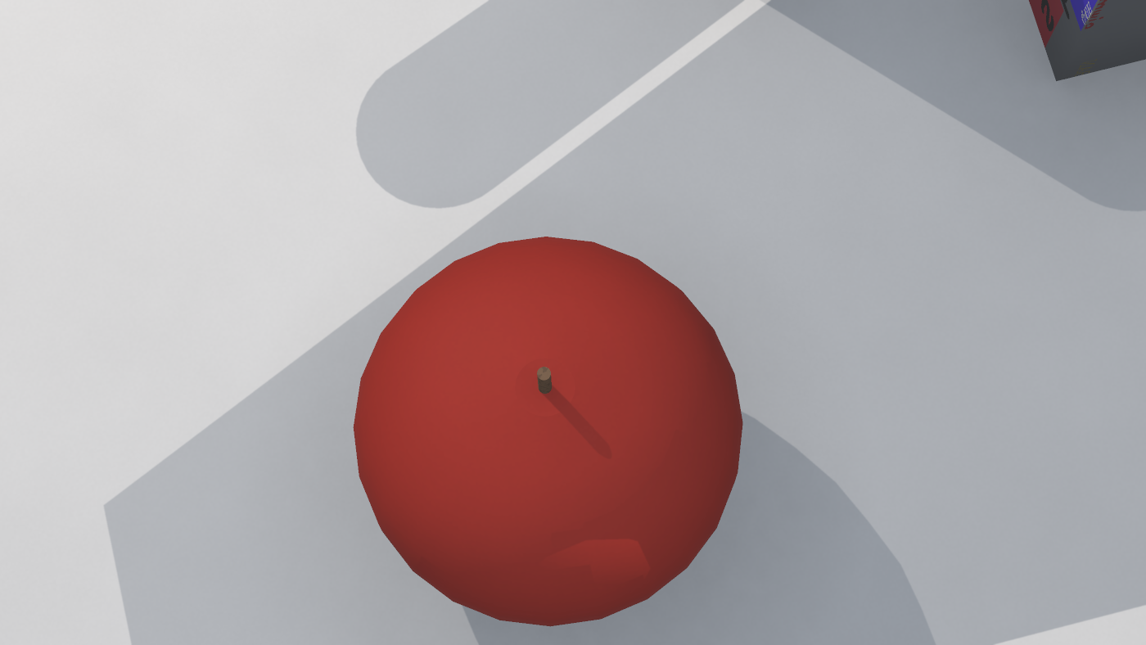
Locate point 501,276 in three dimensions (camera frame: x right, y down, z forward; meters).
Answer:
(-0.014, -0.009, 0.422)

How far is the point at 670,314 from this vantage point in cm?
42.4

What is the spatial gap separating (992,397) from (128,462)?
188 millimetres

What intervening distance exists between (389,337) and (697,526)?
0.229 ft

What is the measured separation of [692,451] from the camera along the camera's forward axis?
41.7 cm

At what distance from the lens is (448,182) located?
1.625 ft

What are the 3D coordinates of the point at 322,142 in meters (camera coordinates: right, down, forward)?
(-0.056, -0.040, 0.498)

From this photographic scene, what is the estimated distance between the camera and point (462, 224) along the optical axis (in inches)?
19.40

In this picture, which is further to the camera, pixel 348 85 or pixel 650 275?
pixel 348 85

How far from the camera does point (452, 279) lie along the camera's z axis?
42.8 cm

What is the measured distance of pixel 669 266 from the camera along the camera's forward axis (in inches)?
19.28

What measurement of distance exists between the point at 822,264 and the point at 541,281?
3.65 inches

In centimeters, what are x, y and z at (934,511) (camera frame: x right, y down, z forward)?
(7.7, 4.1, 47.4)

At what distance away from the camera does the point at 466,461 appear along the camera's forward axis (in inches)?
16.11

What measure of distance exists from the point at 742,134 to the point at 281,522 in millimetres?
134

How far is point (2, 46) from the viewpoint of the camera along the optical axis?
1.657 ft

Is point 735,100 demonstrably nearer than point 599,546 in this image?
No

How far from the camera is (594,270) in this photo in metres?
0.424

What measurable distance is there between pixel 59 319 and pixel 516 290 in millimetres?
123

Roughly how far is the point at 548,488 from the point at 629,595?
0.034m

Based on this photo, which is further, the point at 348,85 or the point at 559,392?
the point at 348,85
